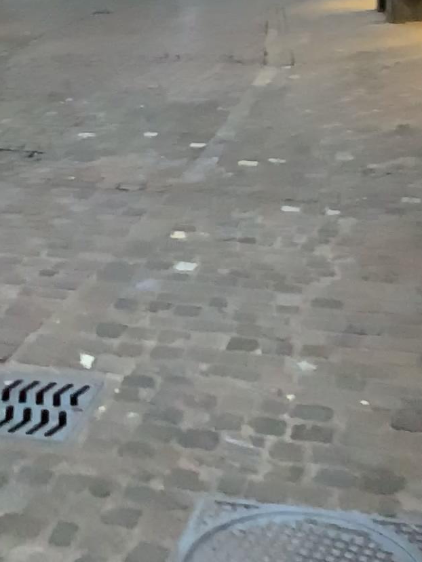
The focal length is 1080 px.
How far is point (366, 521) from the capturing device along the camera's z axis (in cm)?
236

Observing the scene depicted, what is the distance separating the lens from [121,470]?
101 inches

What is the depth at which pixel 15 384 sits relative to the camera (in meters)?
2.99

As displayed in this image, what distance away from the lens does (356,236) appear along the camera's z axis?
14.2ft

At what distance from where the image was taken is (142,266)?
3918 millimetres

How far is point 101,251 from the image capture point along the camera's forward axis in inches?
160

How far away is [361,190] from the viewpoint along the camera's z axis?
4.96 m

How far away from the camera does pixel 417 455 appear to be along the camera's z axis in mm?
2636

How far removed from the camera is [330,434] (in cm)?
273
